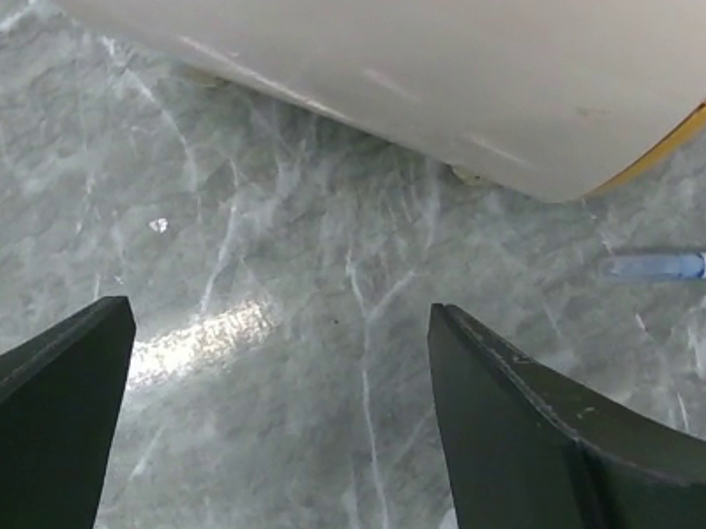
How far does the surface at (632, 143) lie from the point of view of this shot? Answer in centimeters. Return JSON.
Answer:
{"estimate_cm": 15.1}
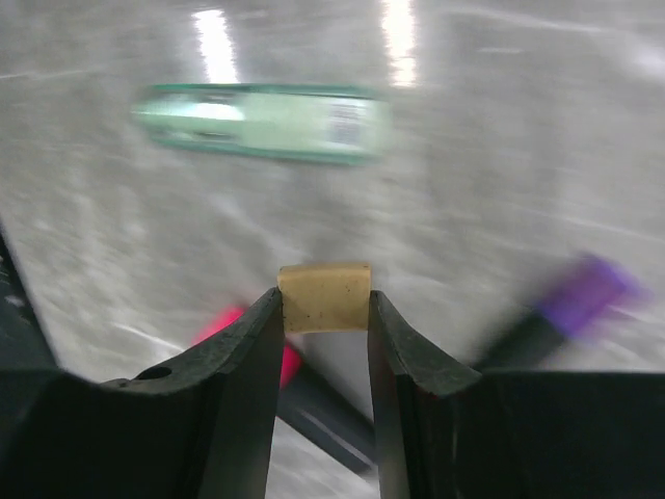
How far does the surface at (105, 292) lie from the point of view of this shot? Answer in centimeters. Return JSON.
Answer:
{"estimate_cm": 17.5}
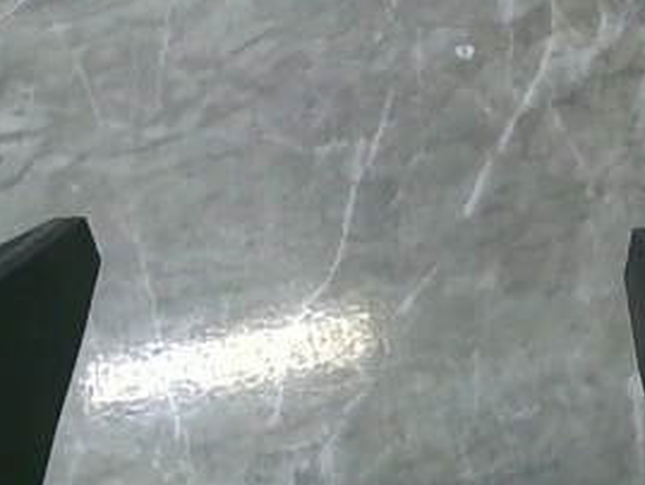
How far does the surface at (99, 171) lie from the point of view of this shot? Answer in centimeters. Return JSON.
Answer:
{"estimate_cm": 36.8}
